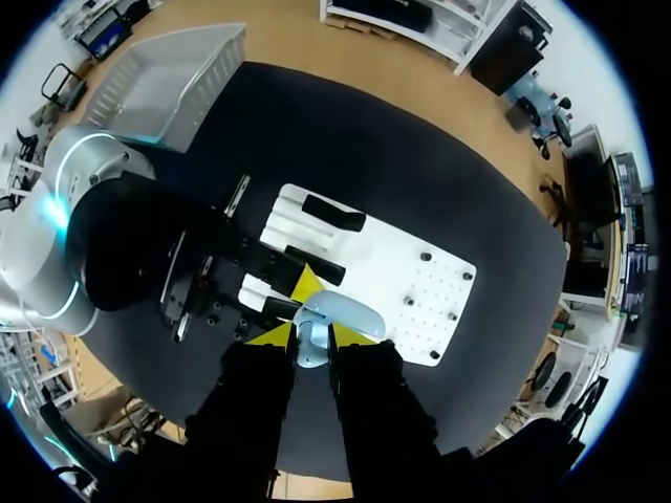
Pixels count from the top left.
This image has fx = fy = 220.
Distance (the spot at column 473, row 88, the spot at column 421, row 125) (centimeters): 167
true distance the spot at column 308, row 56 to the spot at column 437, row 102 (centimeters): 88
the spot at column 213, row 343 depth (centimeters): 25
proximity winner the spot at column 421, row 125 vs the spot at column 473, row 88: spot at column 421, row 125
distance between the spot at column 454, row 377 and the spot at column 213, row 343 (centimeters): 37
